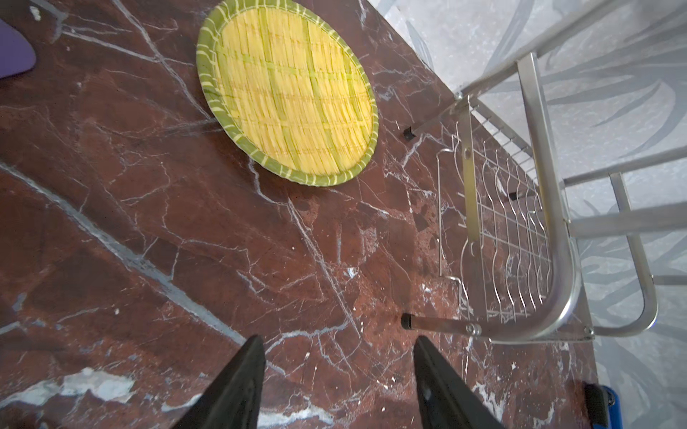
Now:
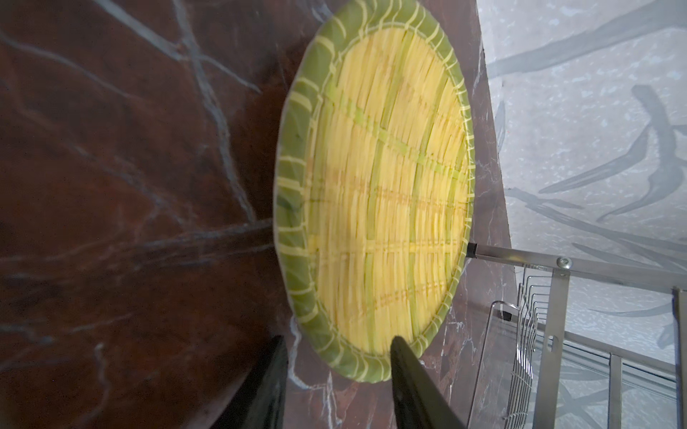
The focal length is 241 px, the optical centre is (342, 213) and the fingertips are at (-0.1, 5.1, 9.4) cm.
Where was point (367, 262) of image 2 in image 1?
[284, 131]
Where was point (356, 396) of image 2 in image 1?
[318, 217]
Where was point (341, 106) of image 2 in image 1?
[230, 55]
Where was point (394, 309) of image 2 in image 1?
[318, 156]
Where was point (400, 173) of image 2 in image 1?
[296, 84]
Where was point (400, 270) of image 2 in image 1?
[319, 138]
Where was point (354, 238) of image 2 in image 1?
[268, 118]
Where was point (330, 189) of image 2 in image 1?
[238, 92]
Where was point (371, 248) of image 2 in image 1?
[286, 124]
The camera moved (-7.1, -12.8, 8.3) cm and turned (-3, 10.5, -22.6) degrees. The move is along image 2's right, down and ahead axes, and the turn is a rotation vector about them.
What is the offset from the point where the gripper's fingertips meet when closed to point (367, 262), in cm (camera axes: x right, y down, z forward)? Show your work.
In image 1: (284, 131)
Lens distortion: small
With the camera's turn undone = (284, 131) rotated by (3, -10.5, 22.6) degrees = (276, 86)
Shift in y = 86 - 262 = -176 px
Pixels from centre = 86 - 213 = -127 px
Depth = (focal length * move down - pixels from centre * move ahead) / shift = (241 * (-12.8) - (-127) * 8.3) / (-176) = (-3084.8 - (-1054.1)) / (-176) = -2030.7 / (-176) = 11.5 cm
Right of the camera = (x - centre x) * depth / focal length = (367 - 342) * 11.5 / 241 = 1.2 cm
Down from the camera = (y - centre y) * depth / focal length = (262 - 213) * 11.5 / 241 = 2.3 cm
Offset = (right, down, depth) - fingertips = (1.2, 2.3, 11.5) - (-0.1, 5.1, 9.4) = (1.3, -2.8, 2.1) cm
Between the fingers? no
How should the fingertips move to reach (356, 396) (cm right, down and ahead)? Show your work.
In image 1: (318, 217)
Lens distortion: small
With the camera's turn undone = (318, 217) rotated by (3, -10.5, 22.6) degrees = (276, 186)
Shift in y = 186 - 396 = -210 px
Pixels from centre = 186 - 213 = -27 px
Depth = (focal length * move down - pixels from centre * move ahead) / shift = (241 * (-12.8) - (-27) * 8.3) / (-210) = (-3084.8 - (-224.1)) / (-210) = -2860.7 / (-210) = 13.6 cm
Right of the camera: about 0.8 cm
Down from the camera: about 9.7 cm
Offset = (right, down, depth) - fingertips = (0.8, 9.7, 13.6) - (-0.1, 5.1, 9.4) = (0.9, 4.6, 4.2) cm
Between the fingers? no
